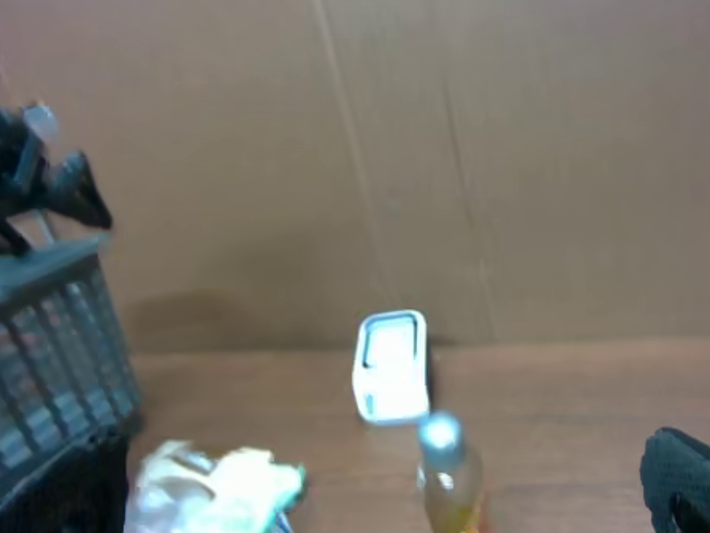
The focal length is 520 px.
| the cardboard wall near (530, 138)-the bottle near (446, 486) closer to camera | The bottle |
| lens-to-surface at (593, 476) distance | 46.3 centimeters |
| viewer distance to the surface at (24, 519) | 7.3 centimeters |
